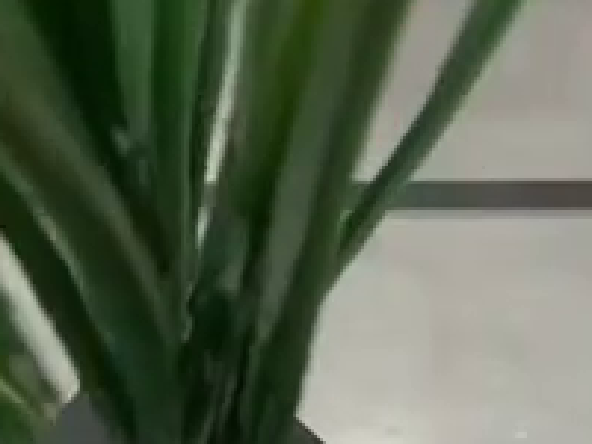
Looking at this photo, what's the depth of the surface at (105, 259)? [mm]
80 millimeters

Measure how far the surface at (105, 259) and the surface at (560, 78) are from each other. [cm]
204.7 centimeters

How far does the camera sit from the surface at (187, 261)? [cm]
8.2 centimeters

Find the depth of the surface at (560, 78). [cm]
204.2 centimeters

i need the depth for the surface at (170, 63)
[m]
0.078 meters

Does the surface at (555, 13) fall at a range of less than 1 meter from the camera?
no

